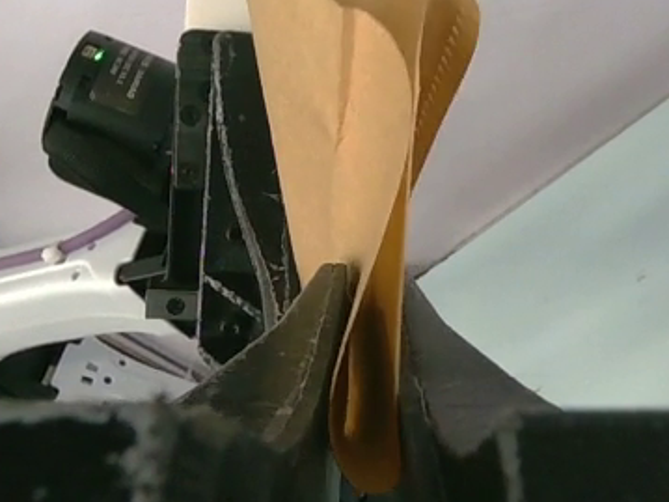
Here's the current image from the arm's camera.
Question: Which of the two, the spot at pixel (19, 49) or the spot at pixel (138, 278), is further from the camera?
Answer: the spot at pixel (19, 49)

Question: Which of the two, the spot at pixel (632, 77) or the spot at pixel (84, 316), is further from the camera?
Answer: the spot at pixel (632, 77)

Question: Which of the two, the spot at pixel (489, 368) or the spot at pixel (630, 161), is further from the camera?
Answer: the spot at pixel (630, 161)

Question: What's the z-distance of the spot at pixel (543, 344) from the camera? I need it in meters.
Answer: 0.672 meters

Question: In three-dimensional space, how far apart are the spot at pixel (489, 368) and the spot at pixel (632, 77)? I need it in meters.
Answer: 0.769 meters

Question: How far apart are the spot at pixel (19, 49) and the spot at pixel (138, 278) in real space, point to point? I need it in meters.
Answer: 0.431 meters

